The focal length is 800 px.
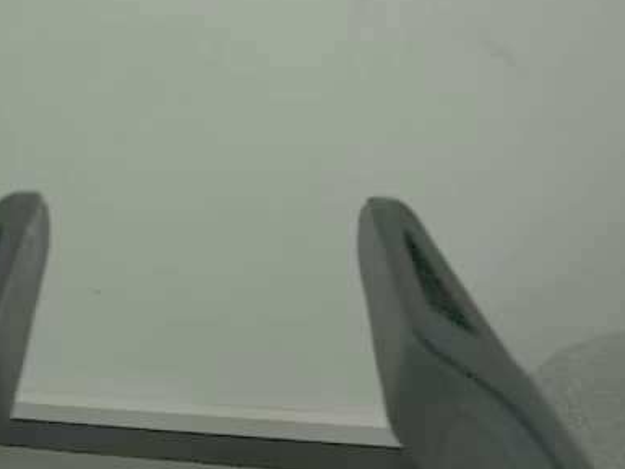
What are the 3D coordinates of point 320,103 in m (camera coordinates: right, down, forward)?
(0.004, -0.110, 0.657)

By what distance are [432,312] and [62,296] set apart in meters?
0.721

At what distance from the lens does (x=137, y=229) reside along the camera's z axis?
722 millimetres

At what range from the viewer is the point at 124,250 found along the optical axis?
2.406 ft

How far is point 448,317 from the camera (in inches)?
3.70

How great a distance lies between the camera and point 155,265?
0.740 metres

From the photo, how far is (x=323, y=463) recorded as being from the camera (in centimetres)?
82.7

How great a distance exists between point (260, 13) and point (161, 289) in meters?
0.282

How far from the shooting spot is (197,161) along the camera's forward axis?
0.687 metres

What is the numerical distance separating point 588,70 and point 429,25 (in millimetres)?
127

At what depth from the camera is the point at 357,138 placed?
66.9cm

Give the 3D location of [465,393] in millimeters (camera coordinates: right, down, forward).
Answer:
(15, 16, 83)

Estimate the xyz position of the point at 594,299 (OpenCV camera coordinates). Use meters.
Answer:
(0.239, 0.054, 0.724)

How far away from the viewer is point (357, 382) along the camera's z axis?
2.572 feet

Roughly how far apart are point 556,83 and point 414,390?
591 millimetres

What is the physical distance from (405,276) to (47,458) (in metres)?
0.841

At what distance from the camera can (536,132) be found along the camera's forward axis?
0.657 m
